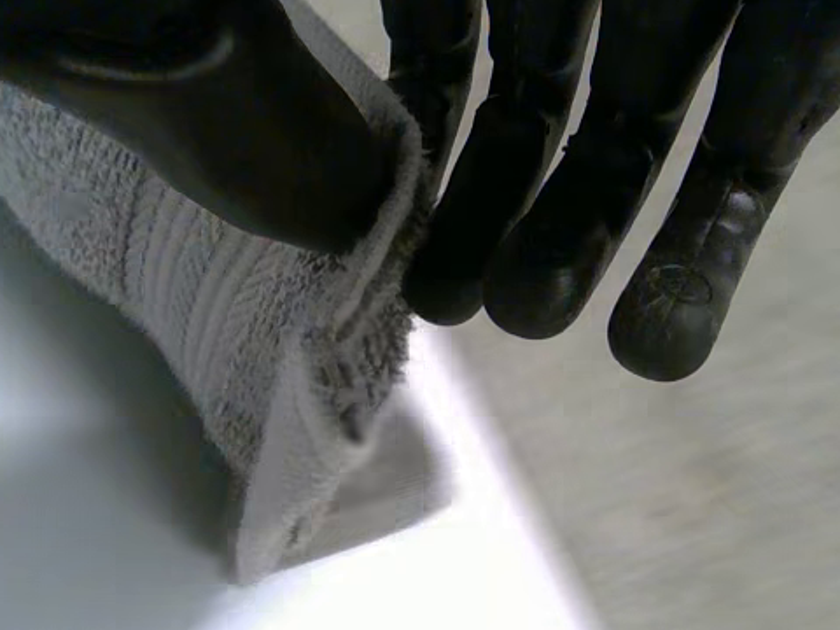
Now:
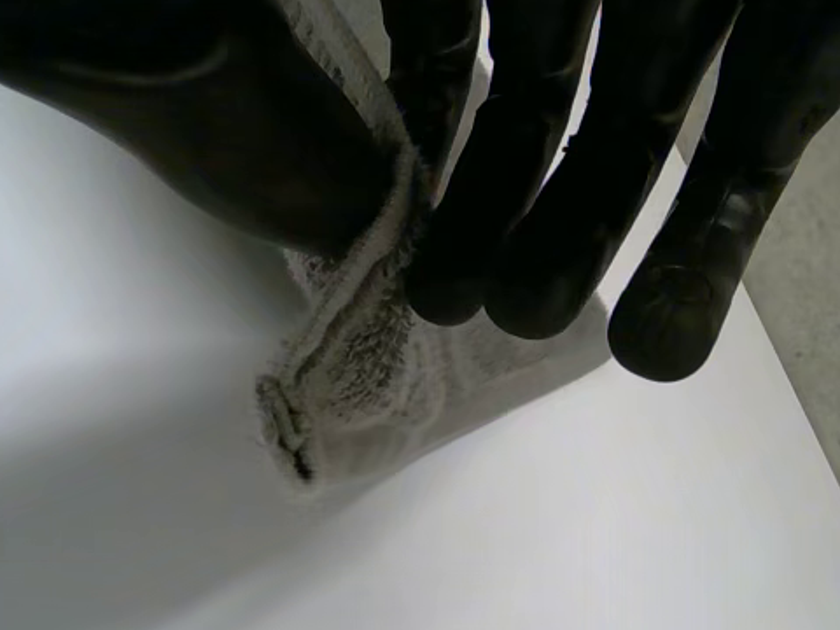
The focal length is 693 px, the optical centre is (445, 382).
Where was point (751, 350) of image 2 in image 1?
[519, 539]
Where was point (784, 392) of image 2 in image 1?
[557, 583]
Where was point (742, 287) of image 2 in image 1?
[504, 464]
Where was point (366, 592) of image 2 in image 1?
out of view
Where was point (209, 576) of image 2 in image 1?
out of view
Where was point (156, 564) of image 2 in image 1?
out of view
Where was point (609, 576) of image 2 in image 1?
out of view
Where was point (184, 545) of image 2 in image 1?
out of view
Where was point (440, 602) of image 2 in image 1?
out of view
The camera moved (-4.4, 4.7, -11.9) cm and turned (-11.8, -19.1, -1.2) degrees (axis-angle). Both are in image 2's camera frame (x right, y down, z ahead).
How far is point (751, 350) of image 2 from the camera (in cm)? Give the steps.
Match in image 1: (519, 539)
Lens distortion: small
With the camera's turn undone = (519, 539) rotated by (11.8, 19.1, 1.2) degrees = (764, 404)
Parallax in y = 404 − 350 = 54 px
Pixels from centre = 404 − 382 = 22 px
Depth = (focal length × move down − pixels from centre × move ahead) ÷ parallax = (693 × 4.7 − 22 × (-11.9)) ÷ 54 = (3257.1 − (-261.8)) ÷ 54 = 3518.9 ÷ 54 = 65.2 cm
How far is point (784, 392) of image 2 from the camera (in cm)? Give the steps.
Match in image 1: (557, 583)
Lens distortion: small
With the camera's turn undone = (557, 583) rotated by (11.8, 19.1, 1.2) degrees = (805, 453)
Parallax in y = 453 − 392 = 61 px
Pixels from centre = 453 − 382 = 71 px
Depth = (focal length × move down − pixels from centre × move ahead) ÷ parallax = (693 × 4.7 − 71 × (-11.9)) ÷ 61 = (3257.1 − (-844.9)) ÷ 61 = 4102 ÷ 61 = 67.2 cm
